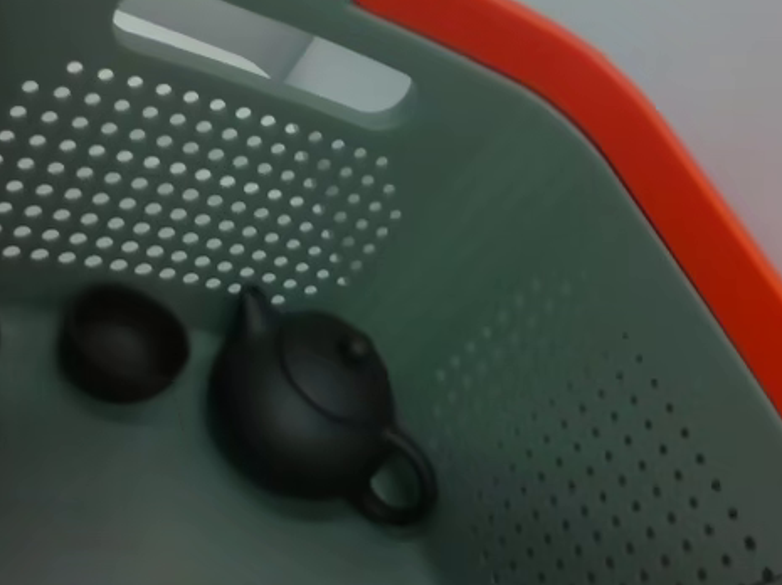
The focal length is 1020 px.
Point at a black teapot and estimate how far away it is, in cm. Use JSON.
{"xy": [306, 417], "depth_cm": 36.6}
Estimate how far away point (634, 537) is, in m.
0.345
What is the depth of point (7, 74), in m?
0.294
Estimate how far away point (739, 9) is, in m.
0.392
